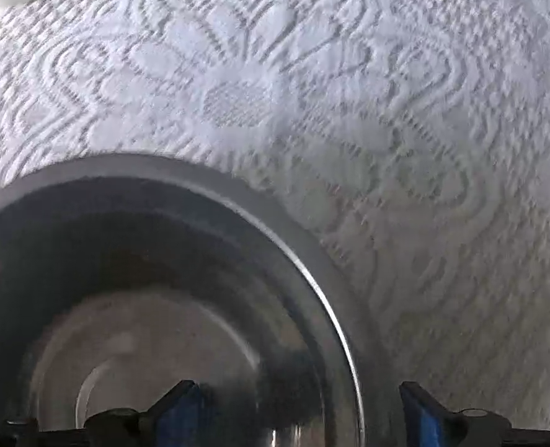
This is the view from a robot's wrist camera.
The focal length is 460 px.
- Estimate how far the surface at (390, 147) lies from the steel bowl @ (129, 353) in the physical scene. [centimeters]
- Around 15.0 cm.
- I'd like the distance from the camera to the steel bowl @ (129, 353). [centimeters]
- Around 15.4 cm.
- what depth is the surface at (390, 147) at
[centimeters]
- Around 21.7 cm.
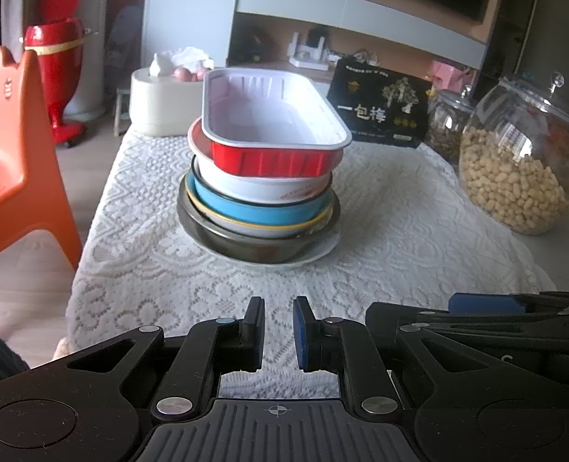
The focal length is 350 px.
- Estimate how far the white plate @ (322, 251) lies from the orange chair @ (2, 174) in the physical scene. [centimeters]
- Around 70.2 cm.
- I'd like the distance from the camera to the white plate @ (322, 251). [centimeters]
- Around 34.5 cm.
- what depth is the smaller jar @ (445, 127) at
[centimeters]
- Around 70.3 cm.
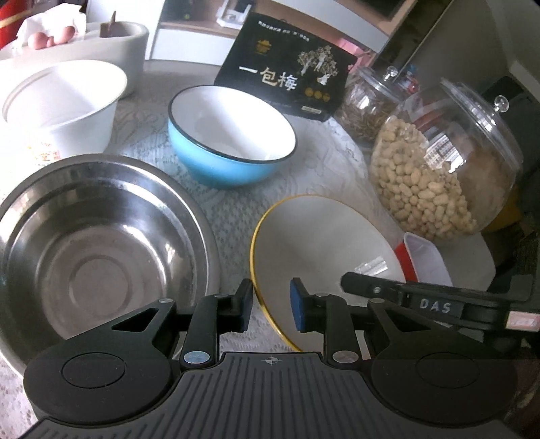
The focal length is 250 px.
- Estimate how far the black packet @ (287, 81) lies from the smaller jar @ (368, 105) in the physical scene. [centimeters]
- Around 17.7 cm.
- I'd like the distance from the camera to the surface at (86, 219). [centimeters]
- Around 17.0 cm.
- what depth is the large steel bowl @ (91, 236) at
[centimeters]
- Around 17.2 cm.
